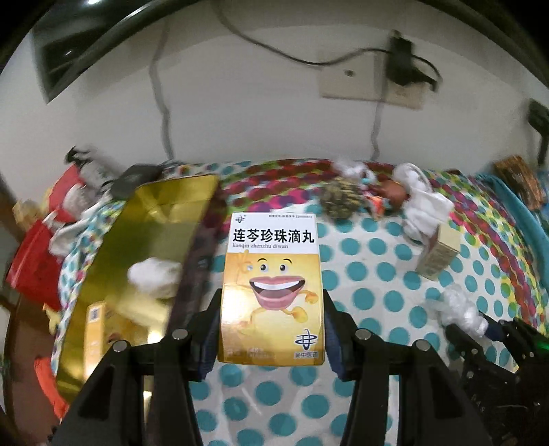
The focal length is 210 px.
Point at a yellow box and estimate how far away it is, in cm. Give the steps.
Position in the image: (271, 299)
Endpoints: (222, 289), (322, 289)
Size in the image = 322 - 222 = 100 px
Real size: about 5.1 cm
Distance = focal length * real size / size in the image = 210 * 5.1 / 100 = 10.7 cm
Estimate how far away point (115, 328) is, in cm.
15.9
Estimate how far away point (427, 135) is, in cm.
26.1
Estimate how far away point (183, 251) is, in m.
0.254
